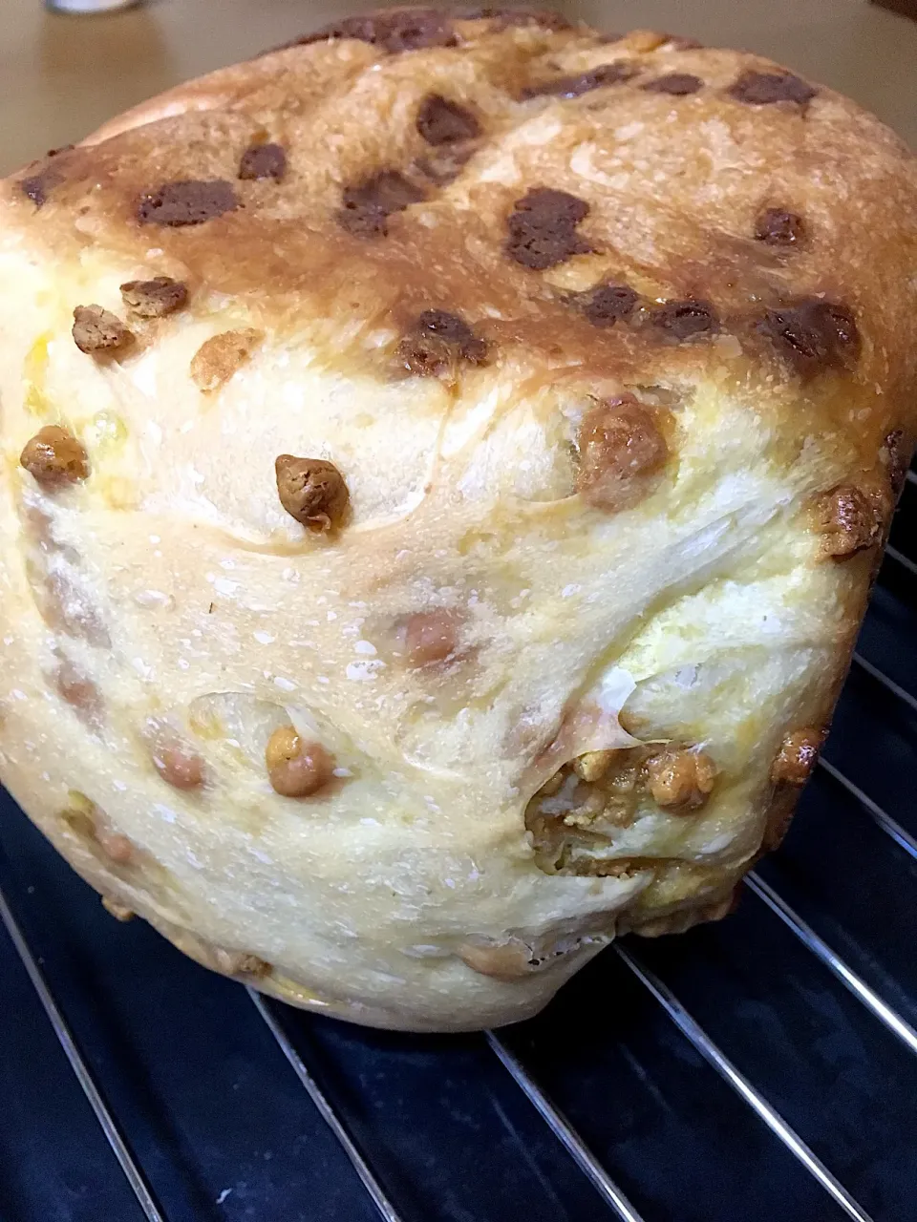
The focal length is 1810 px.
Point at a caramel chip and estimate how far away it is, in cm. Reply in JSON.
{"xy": [619, 453], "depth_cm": 21.5}
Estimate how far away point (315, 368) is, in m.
0.223
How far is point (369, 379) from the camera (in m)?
0.222
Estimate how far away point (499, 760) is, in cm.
22.4
